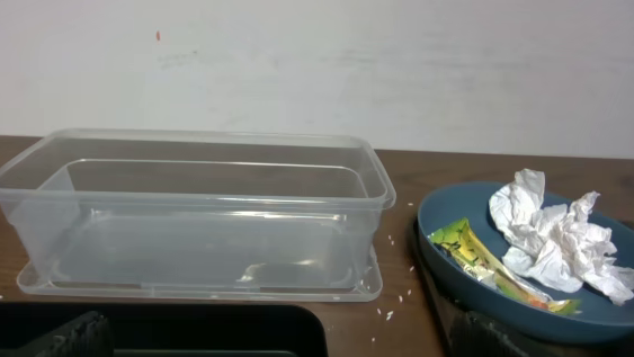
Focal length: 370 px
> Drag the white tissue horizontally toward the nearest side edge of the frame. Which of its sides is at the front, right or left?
right
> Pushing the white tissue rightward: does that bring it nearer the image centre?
no
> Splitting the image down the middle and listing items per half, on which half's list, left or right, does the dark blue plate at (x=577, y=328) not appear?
left
